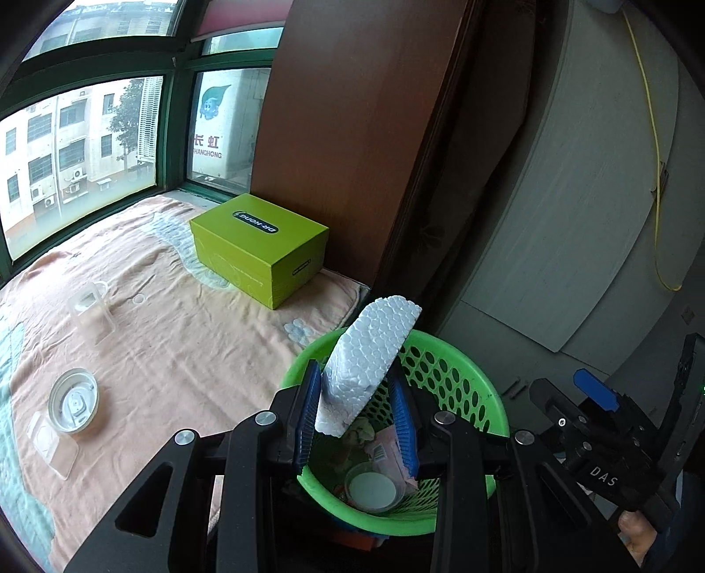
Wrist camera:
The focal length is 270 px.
For the black label at <255, 222> versus the peach blanket at <176, 335>, closer to the camera is the peach blanket.
Of the spot at pixel <521, 447> and the perforated wall at <458, 379>, the lower depth value goes to the spot at pixel <521, 447>.
The spot at pixel <510, 123> lies at roughly 48.4cm from the camera.
From the lens, the spot at pixel <150, 307> is about 34.2cm away.
Of the spot at pixel <205, 162> and the spot at pixel <466, 434>, the one sitting further away is the spot at pixel <205, 162>.
